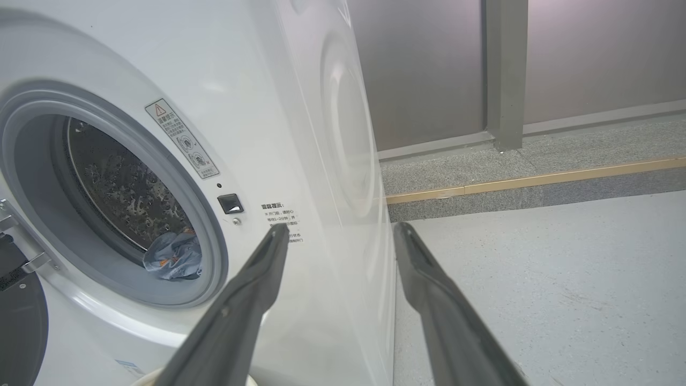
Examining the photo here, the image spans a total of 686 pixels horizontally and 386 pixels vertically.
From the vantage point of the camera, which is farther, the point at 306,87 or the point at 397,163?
the point at 397,163

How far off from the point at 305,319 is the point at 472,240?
2.177 ft

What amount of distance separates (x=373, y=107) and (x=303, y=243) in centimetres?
90.5

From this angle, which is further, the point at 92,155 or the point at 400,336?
the point at 400,336

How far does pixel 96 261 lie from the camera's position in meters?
0.426

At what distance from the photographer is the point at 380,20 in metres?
0.917

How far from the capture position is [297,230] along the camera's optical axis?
261 mm

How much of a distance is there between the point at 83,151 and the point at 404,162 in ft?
3.237

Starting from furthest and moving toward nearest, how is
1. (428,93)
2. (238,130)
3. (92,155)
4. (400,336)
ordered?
(428,93)
(400,336)
(92,155)
(238,130)

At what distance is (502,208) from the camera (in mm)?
901

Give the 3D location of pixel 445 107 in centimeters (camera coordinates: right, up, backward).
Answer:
(41.2, 33.0, -103.6)

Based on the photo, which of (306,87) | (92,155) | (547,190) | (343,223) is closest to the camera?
(306,87)

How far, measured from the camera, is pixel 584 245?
687mm

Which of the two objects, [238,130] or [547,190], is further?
[547,190]

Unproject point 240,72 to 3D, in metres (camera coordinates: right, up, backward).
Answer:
(-0.077, 0.090, -0.200)

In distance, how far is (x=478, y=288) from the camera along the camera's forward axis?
26.08 inches

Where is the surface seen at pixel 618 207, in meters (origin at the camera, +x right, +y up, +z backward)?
(0.851, -0.051, -0.771)

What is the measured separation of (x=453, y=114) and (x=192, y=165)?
1.016 meters

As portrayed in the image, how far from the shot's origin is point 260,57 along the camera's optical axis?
0.637 feet

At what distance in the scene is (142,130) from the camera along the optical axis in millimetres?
261

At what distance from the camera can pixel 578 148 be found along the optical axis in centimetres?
89.5

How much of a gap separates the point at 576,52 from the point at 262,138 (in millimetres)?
1173

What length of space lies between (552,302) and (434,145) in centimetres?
69.4
